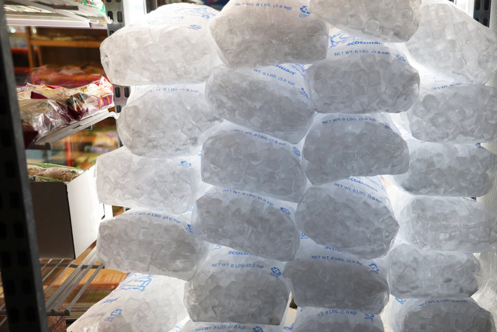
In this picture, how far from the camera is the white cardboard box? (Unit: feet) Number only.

4.6

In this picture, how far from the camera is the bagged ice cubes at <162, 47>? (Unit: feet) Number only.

4.1

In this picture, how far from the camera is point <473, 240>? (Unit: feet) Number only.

4.2

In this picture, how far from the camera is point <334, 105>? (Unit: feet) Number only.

4.0

